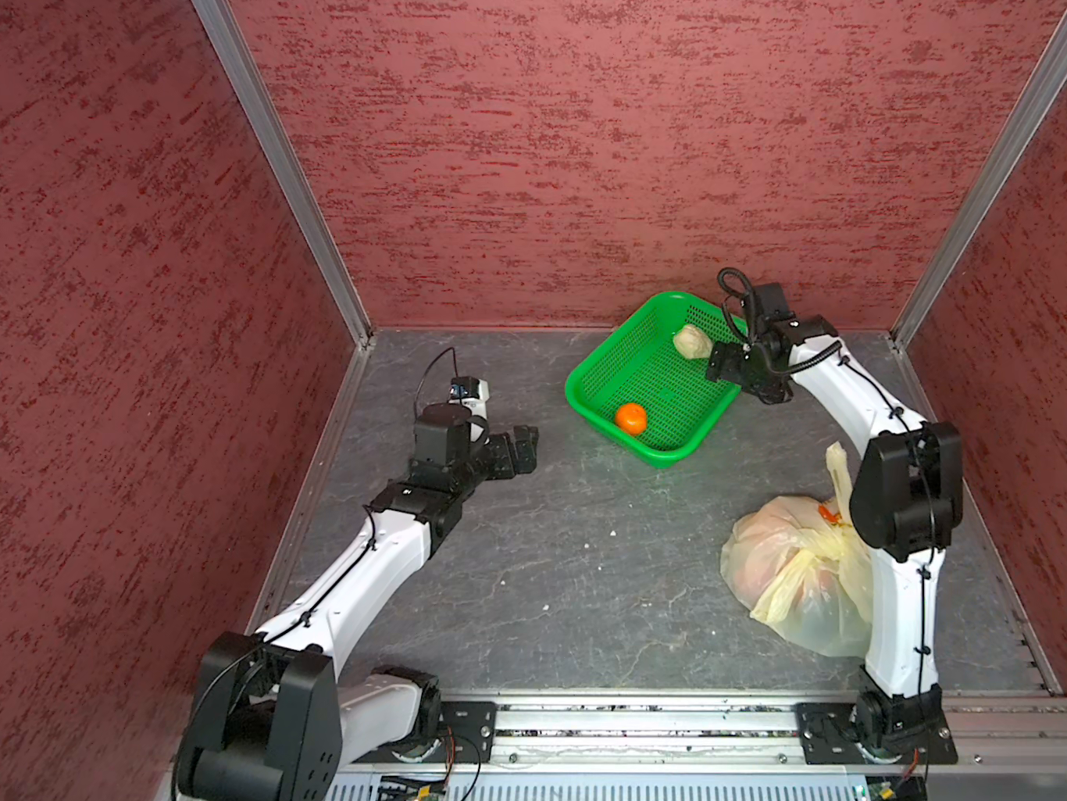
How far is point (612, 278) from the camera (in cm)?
116.1
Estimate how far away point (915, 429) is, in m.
0.58
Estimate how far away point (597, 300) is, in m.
1.21
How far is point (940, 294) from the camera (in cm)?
115.7
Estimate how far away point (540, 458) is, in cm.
103.6
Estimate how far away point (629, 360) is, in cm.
115.5
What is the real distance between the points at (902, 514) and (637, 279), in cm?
72.3
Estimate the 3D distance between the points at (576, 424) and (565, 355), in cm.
18.8
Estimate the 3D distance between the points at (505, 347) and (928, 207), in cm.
86.7
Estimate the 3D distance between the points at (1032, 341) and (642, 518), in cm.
68.9
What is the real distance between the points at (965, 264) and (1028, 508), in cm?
46.0
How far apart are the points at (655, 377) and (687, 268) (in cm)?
23.0
